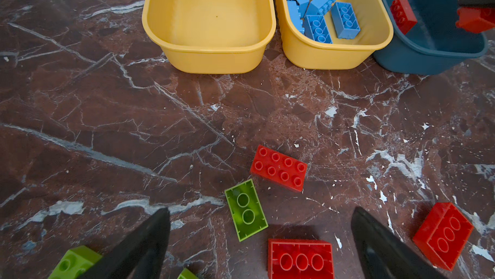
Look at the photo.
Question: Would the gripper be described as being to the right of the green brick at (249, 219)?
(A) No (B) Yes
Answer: B

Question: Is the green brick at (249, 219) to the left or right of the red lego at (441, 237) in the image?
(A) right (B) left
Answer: B

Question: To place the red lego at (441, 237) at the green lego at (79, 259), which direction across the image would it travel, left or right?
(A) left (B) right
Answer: A

